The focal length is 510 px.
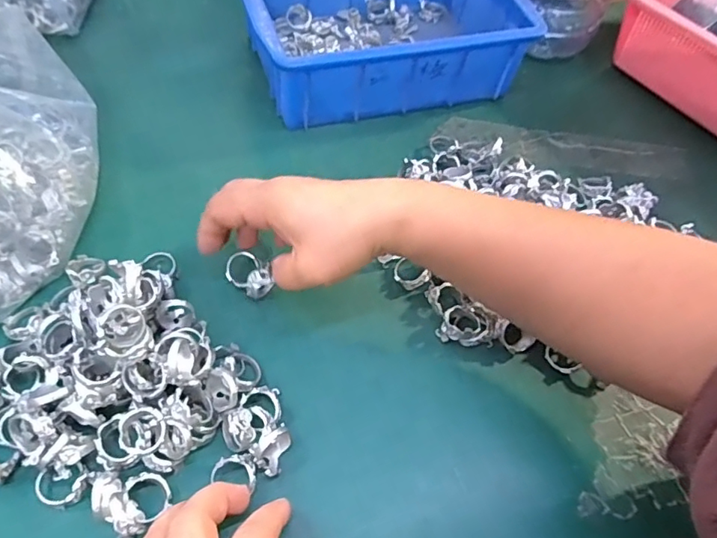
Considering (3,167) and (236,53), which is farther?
(236,53)

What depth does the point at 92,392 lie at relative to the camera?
269 millimetres

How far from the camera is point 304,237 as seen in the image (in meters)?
0.29

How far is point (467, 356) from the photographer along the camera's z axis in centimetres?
35.1

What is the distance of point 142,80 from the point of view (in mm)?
476

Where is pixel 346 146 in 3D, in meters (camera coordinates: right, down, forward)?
(-0.011, -0.106, 0.454)

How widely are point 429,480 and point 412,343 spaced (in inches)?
3.59

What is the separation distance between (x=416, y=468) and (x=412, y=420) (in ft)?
0.10

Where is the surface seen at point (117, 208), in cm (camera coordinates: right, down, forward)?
(-18.9, -4.7, 39.0)

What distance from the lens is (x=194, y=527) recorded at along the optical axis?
224mm

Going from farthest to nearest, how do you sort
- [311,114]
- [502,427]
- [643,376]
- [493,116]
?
[493,116]
[311,114]
[502,427]
[643,376]

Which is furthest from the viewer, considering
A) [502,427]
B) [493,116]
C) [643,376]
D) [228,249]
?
[493,116]

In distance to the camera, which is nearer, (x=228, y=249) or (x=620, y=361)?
(x=620, y=361)

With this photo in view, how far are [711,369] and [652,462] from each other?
0.10m

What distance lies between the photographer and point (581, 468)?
0.32 metres

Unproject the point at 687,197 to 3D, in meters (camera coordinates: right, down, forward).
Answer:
(0.279, -0.059, 0.460)

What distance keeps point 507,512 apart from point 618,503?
0.07m

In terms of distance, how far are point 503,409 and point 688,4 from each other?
45.8cm

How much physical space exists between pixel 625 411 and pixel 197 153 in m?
0.38

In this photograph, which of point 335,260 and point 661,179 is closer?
point 335,260

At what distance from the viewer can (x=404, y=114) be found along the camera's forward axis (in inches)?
18.94

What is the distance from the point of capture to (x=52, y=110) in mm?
383

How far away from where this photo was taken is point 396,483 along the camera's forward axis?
295mm
